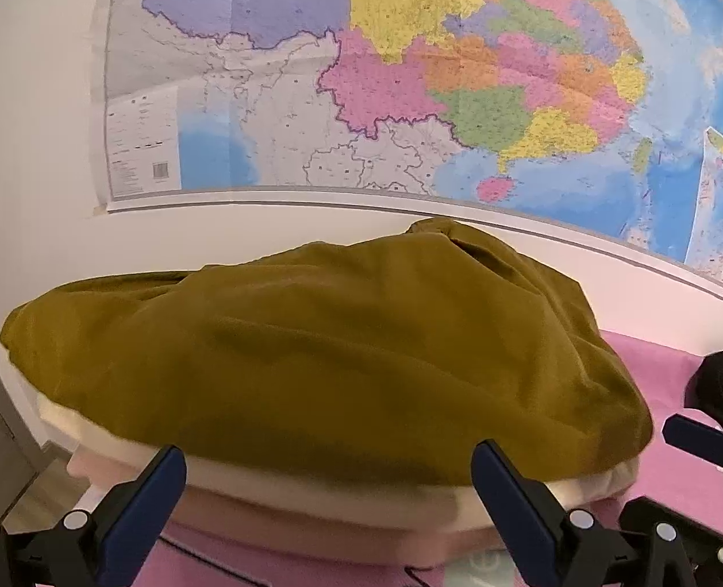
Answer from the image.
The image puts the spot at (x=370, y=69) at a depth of 12.4 in.
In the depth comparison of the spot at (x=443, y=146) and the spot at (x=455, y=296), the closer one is the spot at (x=455, y=296).
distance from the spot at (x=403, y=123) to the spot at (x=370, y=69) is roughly 2.7 in
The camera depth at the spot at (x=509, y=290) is 8.6 in.
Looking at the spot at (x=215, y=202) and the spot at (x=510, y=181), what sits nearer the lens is the spot at (x=510, y=181).
